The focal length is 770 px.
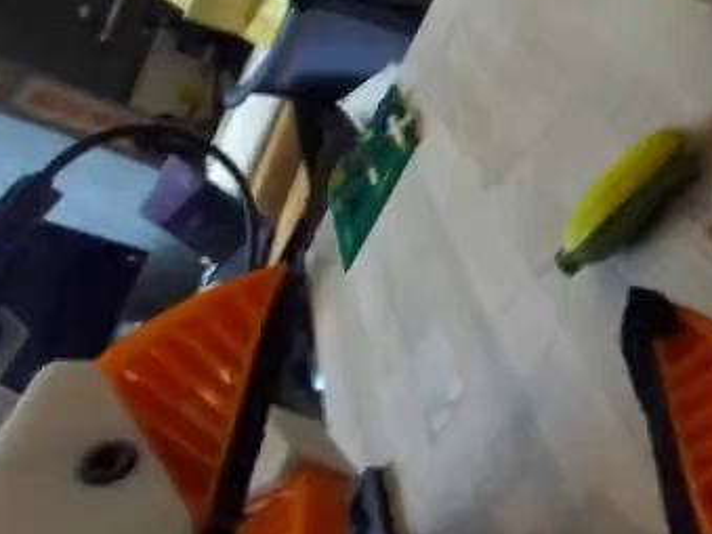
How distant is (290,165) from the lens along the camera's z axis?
1.58 m

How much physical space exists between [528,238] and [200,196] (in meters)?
1.20

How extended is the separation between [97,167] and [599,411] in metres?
2.99

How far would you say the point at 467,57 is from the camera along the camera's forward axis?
2.295ft

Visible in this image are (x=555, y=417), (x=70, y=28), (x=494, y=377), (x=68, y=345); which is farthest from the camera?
(x=70, y=28)

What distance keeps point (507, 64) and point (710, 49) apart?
242 millimetres

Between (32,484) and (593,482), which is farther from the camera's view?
(593,482)

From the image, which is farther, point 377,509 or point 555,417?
point 377,509

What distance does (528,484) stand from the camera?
16.32 inches

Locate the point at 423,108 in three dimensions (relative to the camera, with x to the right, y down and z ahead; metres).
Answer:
(0.068, -0.159, 0.765)

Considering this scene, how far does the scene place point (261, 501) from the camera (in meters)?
0.28

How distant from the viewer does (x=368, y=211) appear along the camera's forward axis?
2.621ft

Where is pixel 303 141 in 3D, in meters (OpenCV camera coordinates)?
(-0.105, -0.257, 1.591)

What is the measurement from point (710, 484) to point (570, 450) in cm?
25.6

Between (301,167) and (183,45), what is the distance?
3.47m

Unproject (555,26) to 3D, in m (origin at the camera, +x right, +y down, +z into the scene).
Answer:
(0.149, -0.180, 0.558)

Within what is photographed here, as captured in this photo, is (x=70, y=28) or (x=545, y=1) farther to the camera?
(x=70, y=28)

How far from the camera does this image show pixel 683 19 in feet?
1.36

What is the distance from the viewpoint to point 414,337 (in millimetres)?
608

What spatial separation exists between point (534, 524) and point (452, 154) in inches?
13.78

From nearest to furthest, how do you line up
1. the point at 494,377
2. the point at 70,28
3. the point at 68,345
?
the point at 494,377 → the point at 68,345 → the point at 70,28

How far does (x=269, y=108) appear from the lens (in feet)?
6.40

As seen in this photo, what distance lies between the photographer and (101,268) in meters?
1.86
